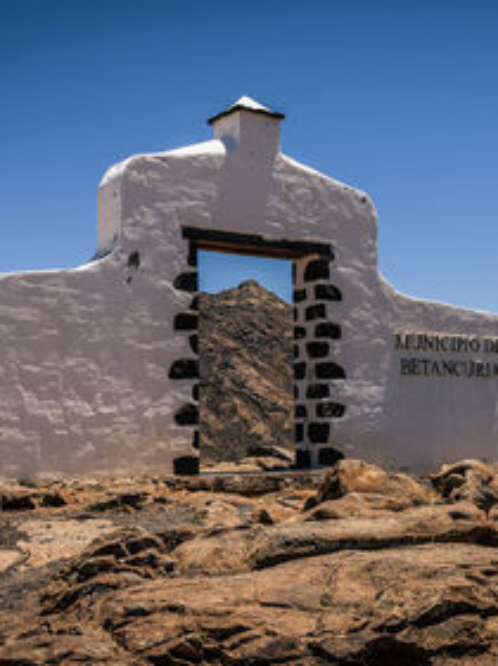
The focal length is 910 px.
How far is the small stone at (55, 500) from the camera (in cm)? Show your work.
Endpoints: (39, 499), (73, 499)
Real size ≈ 33.6 cm
Size in pixels = 73 - 39 = 34 px
Distance from the camera = focal length * real size / size in pixels = 910 * 33.6 / 34 = 899.3 cm
